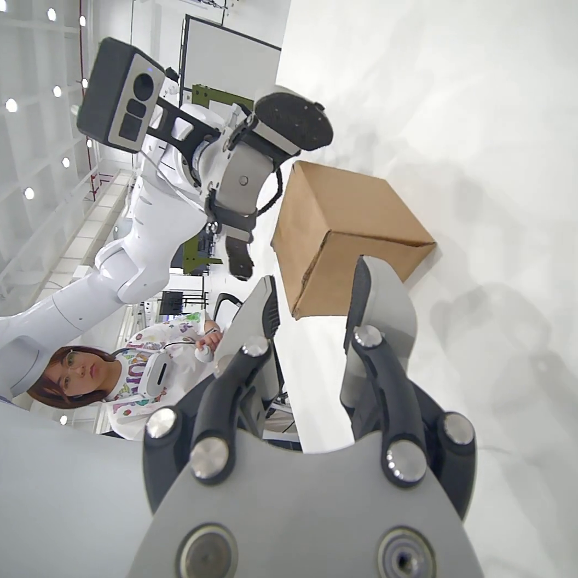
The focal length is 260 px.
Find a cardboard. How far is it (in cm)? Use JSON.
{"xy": [335, 215], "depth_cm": 15.5}
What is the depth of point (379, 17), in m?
0.226
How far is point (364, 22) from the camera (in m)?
0.246
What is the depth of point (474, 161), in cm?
14.8
